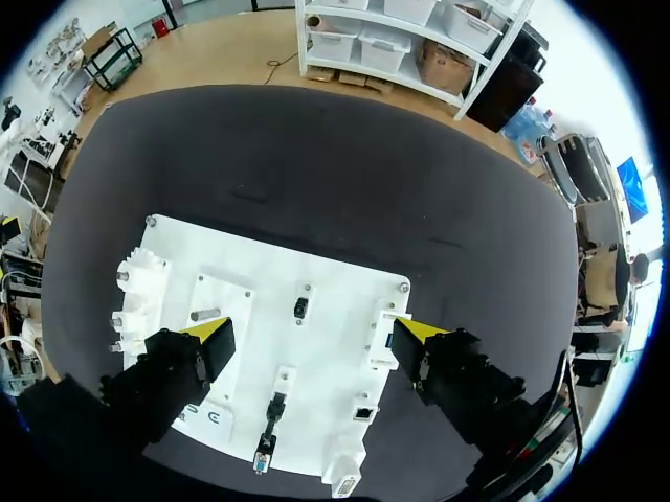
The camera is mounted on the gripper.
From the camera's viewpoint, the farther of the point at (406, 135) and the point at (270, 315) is the point at (406, 135).
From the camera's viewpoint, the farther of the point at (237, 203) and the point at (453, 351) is the point at (237, 203).
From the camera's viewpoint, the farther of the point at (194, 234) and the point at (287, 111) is the point at (287, 111).
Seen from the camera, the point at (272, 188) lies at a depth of 220 mm.
